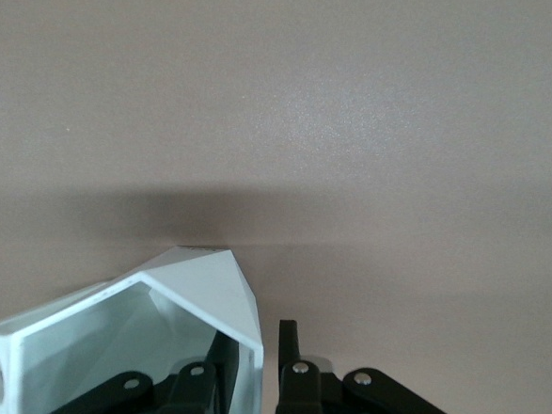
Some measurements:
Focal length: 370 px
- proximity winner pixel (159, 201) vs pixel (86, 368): Pixel (86, 368).
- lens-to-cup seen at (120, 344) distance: 18.2 cm.
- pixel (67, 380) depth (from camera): 14.2 cm.
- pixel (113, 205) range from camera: 21.1 cm.
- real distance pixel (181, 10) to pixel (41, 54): 8.1 cm.
